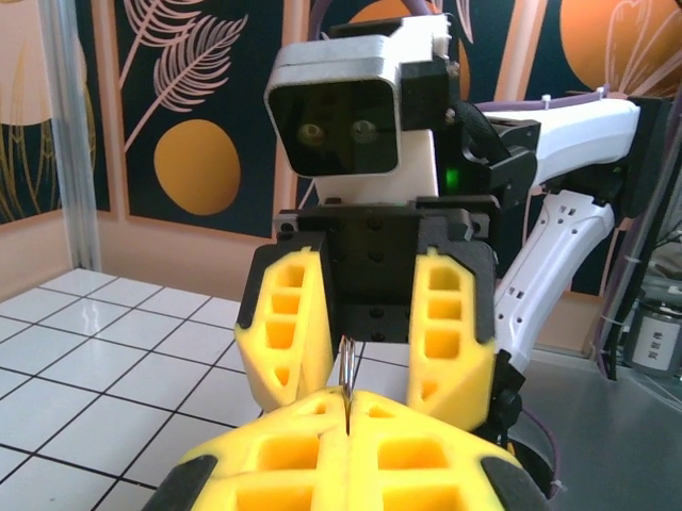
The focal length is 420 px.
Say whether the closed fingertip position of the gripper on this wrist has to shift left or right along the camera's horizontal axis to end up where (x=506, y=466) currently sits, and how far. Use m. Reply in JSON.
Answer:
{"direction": "right", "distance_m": 0.023}

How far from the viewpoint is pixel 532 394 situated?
2.024ft

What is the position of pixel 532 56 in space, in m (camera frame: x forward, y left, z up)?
(0.627, -0.290, 0.302)

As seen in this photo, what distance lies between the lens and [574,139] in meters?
0.344

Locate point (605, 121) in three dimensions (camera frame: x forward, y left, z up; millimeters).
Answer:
(365, -233, 119)

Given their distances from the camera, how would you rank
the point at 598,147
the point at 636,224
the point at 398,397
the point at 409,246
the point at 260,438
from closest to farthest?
the point at 260,438 < the point at 409,246 < the point at 598,147 < the point at 398,397 < the point at 636,224

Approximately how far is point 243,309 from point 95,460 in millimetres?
412

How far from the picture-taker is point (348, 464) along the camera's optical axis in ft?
0.206

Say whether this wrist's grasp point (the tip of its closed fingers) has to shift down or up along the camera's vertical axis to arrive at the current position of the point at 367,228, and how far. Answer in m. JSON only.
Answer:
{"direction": "up", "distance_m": 0.046}

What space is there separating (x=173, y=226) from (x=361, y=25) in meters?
0.783

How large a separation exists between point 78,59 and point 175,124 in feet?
0.691

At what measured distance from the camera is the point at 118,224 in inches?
34.20

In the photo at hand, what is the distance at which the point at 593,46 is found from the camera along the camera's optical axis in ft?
1.994

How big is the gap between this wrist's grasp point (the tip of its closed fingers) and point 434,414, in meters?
0.033

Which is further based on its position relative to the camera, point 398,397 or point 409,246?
point 398,397

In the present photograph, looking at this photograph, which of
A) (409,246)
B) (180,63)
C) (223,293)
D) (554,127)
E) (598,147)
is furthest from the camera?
(223,293)

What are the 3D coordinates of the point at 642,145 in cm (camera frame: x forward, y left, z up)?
(39.7, -28.8, 10.7)

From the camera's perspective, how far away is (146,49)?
2.433ft

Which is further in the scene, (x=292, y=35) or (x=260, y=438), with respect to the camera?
(x=292, y=35)

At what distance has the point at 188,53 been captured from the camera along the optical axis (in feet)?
2.393

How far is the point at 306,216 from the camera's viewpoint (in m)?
0.175

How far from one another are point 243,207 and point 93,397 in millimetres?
411

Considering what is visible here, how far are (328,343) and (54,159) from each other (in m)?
0.860

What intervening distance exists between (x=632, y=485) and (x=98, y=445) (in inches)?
23.59

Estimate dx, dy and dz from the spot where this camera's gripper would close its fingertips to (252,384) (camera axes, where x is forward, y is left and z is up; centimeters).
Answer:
(4.5, 3.0, -0.8)

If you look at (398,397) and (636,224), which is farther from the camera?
(636,224)

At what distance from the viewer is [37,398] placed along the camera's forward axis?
1.654 feet
